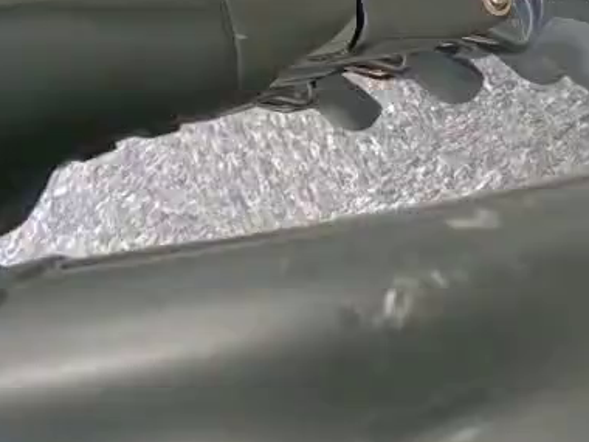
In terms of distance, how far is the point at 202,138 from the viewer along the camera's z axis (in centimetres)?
107.7

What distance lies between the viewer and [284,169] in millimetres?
987

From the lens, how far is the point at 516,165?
2.624 feet

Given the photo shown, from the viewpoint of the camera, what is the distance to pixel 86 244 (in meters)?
1.16

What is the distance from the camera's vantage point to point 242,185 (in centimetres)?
102.1

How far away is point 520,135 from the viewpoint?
0.81 m
